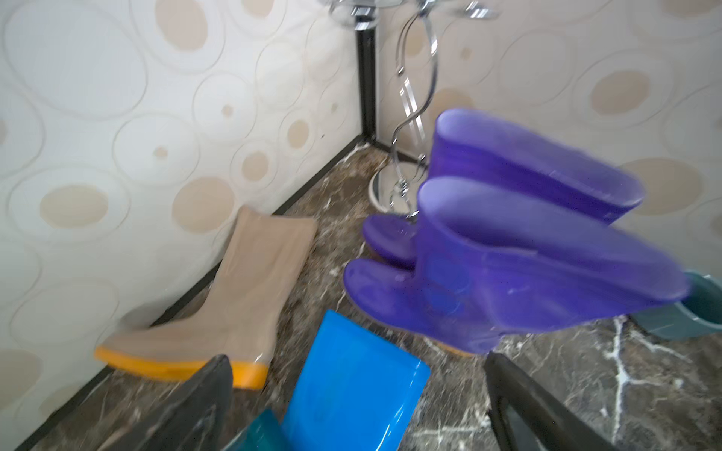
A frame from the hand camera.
(1) Closer to the jaws, the beige boot at (x=231, y=327) or is it the purple rain boot at (x=522, y=267)?
Solution: It's the purple rain boot that's closer.
